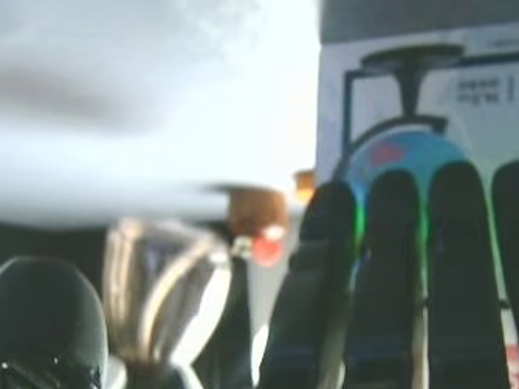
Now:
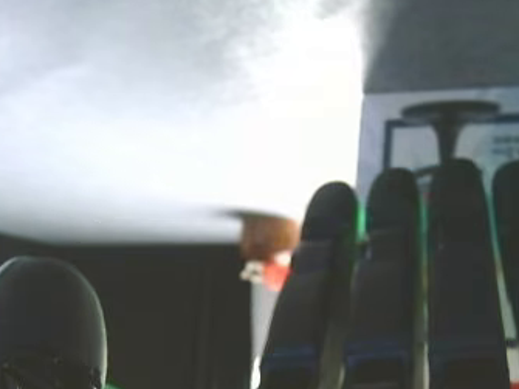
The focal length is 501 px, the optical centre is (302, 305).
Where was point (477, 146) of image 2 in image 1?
[442, 93]
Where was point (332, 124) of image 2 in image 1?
[297, 83]
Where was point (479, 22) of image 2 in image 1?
out of view
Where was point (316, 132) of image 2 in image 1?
[283, 93]
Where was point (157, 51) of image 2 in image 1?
[99, 11]
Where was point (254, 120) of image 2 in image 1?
[216, 82]
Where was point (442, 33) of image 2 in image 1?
out of view
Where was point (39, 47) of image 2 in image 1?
out of view
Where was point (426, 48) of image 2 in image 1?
out of view
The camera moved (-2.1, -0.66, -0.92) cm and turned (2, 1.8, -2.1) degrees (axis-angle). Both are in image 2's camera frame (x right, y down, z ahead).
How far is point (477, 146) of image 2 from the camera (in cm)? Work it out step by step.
Same point in image 1: (442, 93)
Lens distortion: small
With the camera's turn undone = (442, 93) rotated by (-2, -1.8, 2.1) degrees = (431, 120)
Disparity in x = 431 − 477 = -46 px
Pixels from centre = 431 − 302 = 129 px
Depth = (focal length × move right − pixels from centre × move ahead) ÷ disparity = (501 × (-2.1) − 129 × (-0.92)) ÷ (-46) = (-1052.1 − (-118.68)) ÷ (-46) = -933.42 ÷ (-46) = 20.3 cm
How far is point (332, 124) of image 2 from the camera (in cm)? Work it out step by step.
Same point in image 1: (297, 83)
Lens distortion: small
With the camera's turn undone = (297, 83) rotated by (-2, -1.8, 2.1) degrees = (289, 103)
Disparity in x = 289 − 332 = -43 px
Pixels from centre = 289 − 302 = -13 px
Depth = (focal length × move right − pixels from centre × move ahead) ÷ disparity = (501 × (-2.1) − (-13) × (-0.92)) ÷ (-43) = (-1052.1 − 11.96) ÷ (-43) = -1064.06 ÷ (-43) = 24.7 cm
